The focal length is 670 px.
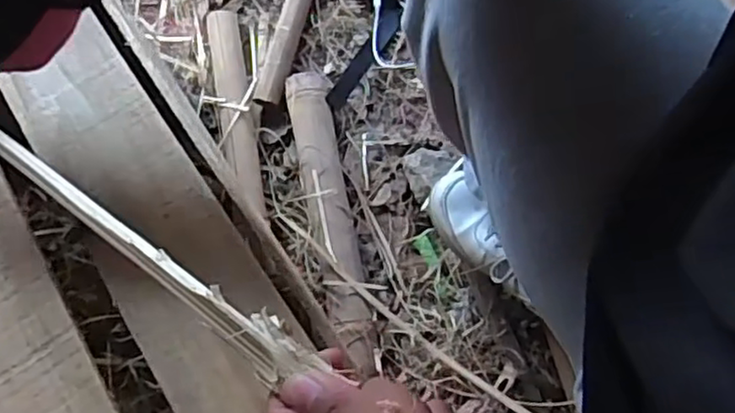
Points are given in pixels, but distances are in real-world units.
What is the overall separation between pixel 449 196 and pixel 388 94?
0.720ft

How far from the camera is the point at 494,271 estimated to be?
733 mm

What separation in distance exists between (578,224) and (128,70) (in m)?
0.360

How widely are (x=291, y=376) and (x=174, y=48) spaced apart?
0.777 meters

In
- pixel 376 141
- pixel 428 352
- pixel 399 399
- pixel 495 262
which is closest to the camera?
pixel 399 399

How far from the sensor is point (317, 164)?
0.852m

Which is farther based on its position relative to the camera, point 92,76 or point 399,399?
point 92,76

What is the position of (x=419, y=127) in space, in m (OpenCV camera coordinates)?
(0.070, -0.106, 0.904)

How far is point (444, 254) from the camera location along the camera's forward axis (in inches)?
33.76

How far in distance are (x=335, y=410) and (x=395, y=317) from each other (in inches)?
22.02

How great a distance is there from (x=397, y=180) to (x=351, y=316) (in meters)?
0.198

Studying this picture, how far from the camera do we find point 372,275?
84.7 centimetres

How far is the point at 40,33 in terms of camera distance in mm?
409

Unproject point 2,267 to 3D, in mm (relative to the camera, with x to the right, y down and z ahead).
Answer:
(-252, 42, 461)

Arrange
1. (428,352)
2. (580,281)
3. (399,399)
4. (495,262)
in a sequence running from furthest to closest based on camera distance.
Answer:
(428,352), (495,262), (580,281), (399,399)

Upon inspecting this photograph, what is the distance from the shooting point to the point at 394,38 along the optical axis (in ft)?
3.092

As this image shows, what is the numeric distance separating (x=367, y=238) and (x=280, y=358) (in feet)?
1.878

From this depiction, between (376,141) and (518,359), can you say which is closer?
(518,359)

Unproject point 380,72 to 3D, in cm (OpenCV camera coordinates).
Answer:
(1.8, -18.4, 92.2)

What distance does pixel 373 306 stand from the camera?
0.808 meters

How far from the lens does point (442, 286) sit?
0.843 m

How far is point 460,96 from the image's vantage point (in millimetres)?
490

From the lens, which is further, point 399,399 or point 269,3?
point 269,3
